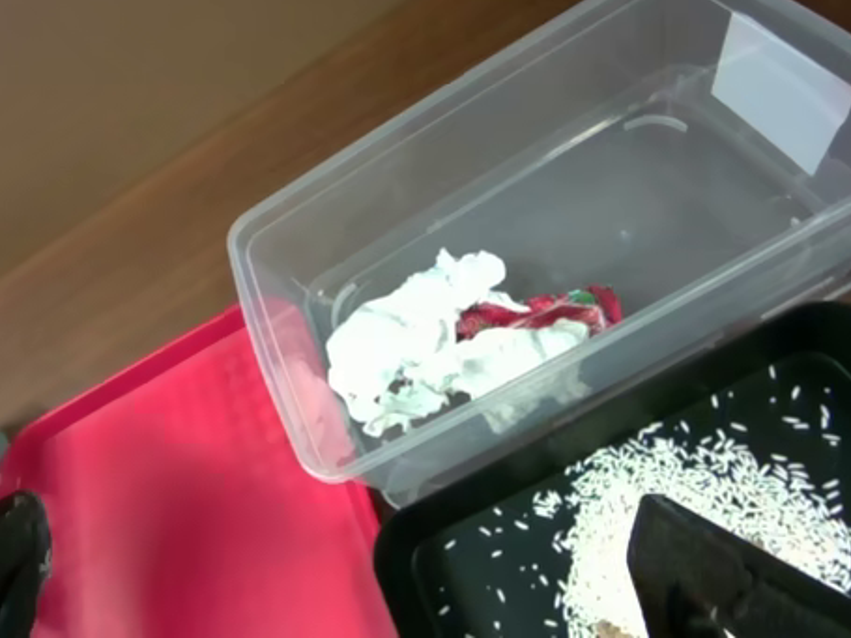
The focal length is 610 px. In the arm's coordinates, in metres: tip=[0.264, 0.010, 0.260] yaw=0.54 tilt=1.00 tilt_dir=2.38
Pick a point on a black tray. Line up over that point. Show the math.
Black tray: pixel (827, 348)
Where the gripper would land: (543, 607)
Offset right in the image ≈ 0.160 m
Offset up in the image ≈ 0.115 m
Image right, in the arm's axes = (cos(yaw), sin(yaw)) = (cos(0.54), sin(0.54)) = (0.858, 0.514)
Image up, in the arm's axes = (-sin(yaw), cos(yaw)) = (-0.514, 0.858)
Move = offset right · image right + offset up · image up = 0.160 · (0.858, 0.514) + 0.115 · (-0.514, 0.858) = (0.078, 0.181) m
Goal = tip + move = (0.264, 0.010) + (0.078, 0.181) = (0.342, 0.191) m
Distance to move = √(0.078² + 0.181²) = 0.197 m
Lined up to begin with (within 0.02 m)? 0.197 ≥ 0.02, so no
